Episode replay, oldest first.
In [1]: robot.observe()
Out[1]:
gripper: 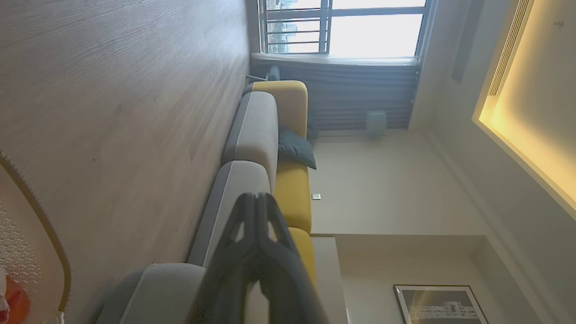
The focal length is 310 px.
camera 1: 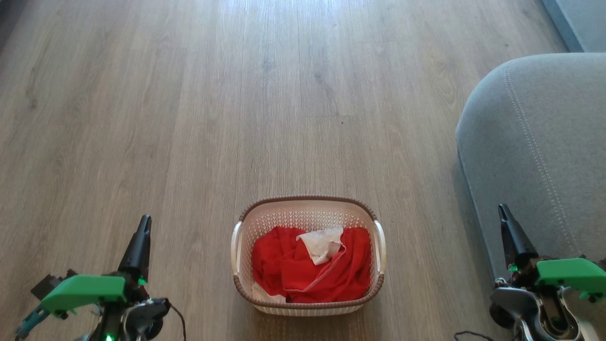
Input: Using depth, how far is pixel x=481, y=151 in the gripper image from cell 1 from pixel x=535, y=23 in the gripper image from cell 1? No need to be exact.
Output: 1.3 m
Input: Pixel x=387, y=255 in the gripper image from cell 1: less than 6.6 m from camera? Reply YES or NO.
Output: YES
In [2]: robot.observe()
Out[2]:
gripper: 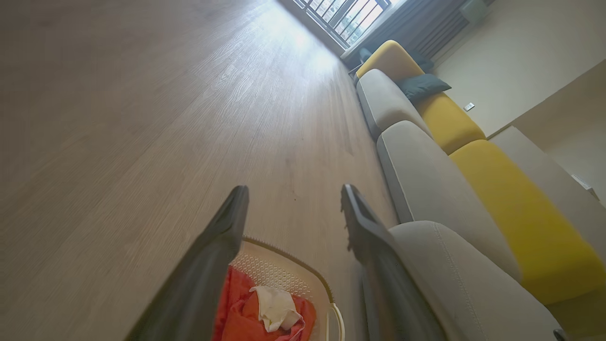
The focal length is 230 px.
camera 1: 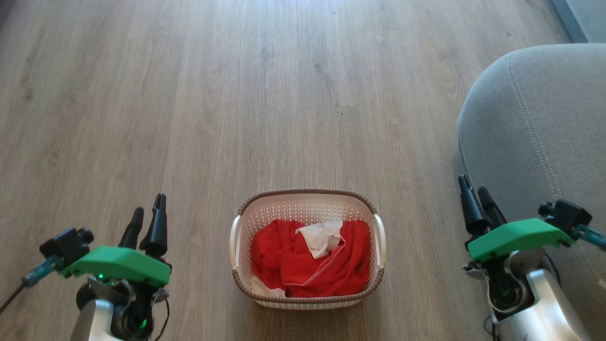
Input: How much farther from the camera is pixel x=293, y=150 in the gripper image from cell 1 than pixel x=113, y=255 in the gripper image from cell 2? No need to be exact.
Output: 2.5 m
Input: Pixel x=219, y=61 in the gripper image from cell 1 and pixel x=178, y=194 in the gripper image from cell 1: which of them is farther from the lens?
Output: pixel x=219, y=61 in the gripper image from cell 1
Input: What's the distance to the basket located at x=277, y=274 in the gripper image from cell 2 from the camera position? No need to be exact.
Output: 0.5 m
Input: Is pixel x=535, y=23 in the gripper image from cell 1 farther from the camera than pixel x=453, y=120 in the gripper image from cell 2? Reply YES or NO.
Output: YES
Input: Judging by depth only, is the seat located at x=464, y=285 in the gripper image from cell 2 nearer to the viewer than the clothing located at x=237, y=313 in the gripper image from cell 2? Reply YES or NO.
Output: NO
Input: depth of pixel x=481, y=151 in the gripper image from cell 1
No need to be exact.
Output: 3.4 m
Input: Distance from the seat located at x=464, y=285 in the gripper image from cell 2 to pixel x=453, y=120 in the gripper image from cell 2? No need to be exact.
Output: 1.9 m
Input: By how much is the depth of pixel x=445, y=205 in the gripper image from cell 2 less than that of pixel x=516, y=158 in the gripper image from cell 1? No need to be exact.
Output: 1.8 m
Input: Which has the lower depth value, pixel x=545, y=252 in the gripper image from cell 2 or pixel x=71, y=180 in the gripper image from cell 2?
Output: pixel x=71, y=180 in the gripper image from cell 2
